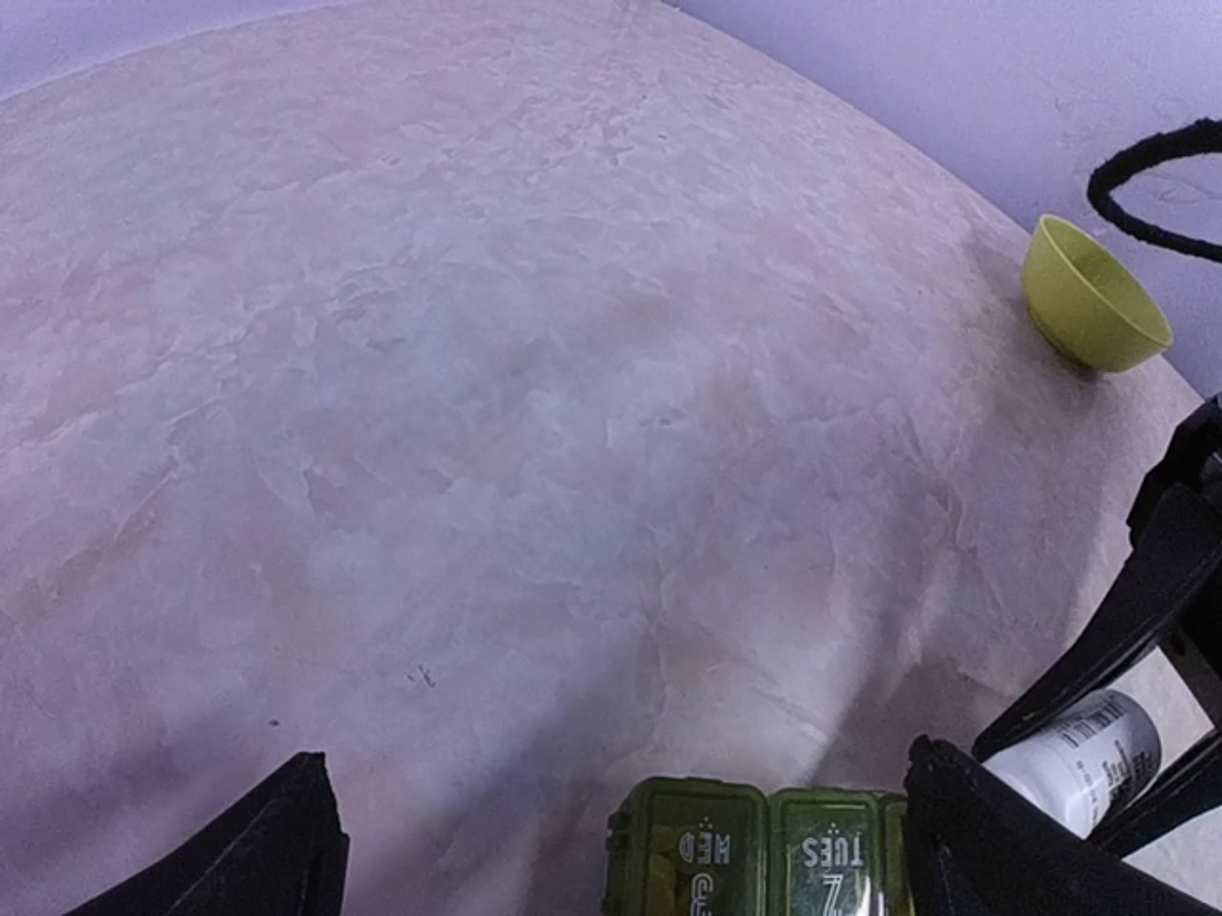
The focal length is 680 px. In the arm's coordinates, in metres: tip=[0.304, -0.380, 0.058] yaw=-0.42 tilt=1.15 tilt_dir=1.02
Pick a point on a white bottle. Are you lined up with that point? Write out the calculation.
White bottle: at (1096, 754)
Spot straight below the gripper: (558, 831)
Gap right in the picture ~ 0.105 m
Gap up in the picture ~ -0.002 m
Picture right, in the arm's axes = (cos(yaw), sin(yaw)) = (cos(-0.42), sin(-0.42)) = (0.913, -0.408)
Picture up, in the arm's axes = (-sin(yaw), cos(yaw)) = (0.408, 0.913)
Move = gap right * picture right + gap up * picture up = 0.105 * (0.913, -0.408) + (-0.002) * (0.408, 0.913) = (0.095, -0.045) m
New position = tip + move = (0.304, -0.380) + (0.095, -0.045) = (0.399, -0.425) m
Length of the move = sqrt(0.095**2 + (-0.045)**2) = 0.105 m
Lined up (within 0.02 m)? 0.105 >= 0.02, so no
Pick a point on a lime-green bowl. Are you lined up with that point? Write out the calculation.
Lime-green bowl: at (1089, 304)
Spot straight below the gripper: (558, 831)
Gap right in the picture ~ 0.270 m
Gap up in the picture ~ 0.228 m
Picture right, in the arm's axes = (cos(yaw), sin(yaw)) = (cos(-0.42), sin(-0.42)) = (0.913, -0.408)
Picture up, in the arm's axes = (-sin(yaw), cos(yaw)) = (0.408, 0.913)
Move = gap right * picture right + gap up * picture up = 0.270 * (0.913, -0.408) + 0.228 * (0.408, 0.913) = (0.340, 0.098) m
New position = tip + move = (0.304, -0.380) + (0.340, 0.098) = (0.644, -0.282) m
Length of the move = sqrt(0.340**2 + 0.098**2) = 0.354 m
Lined up (within 0.02 m)? 0.354 >= 0.02, so no
